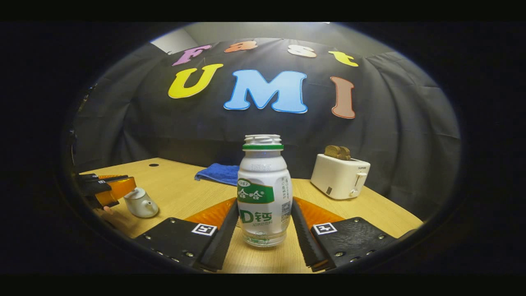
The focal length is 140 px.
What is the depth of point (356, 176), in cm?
31.9
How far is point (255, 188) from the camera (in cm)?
11.6
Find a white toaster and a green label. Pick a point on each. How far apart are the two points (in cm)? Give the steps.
White toaster: at (340, 176), depth ≈ 34.0 cm
Green label: at (263, 193), depth ≈ 11.5 cm
Difference in the image plane ≈ 23.0 cm
Depth difference = 34.0 − 11.5 = 22.5 cm
Distance = √(difference in the image plane² + depth difference²) = √(23.0² + 22.5²) = 32.2 cm
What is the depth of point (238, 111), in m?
0.538
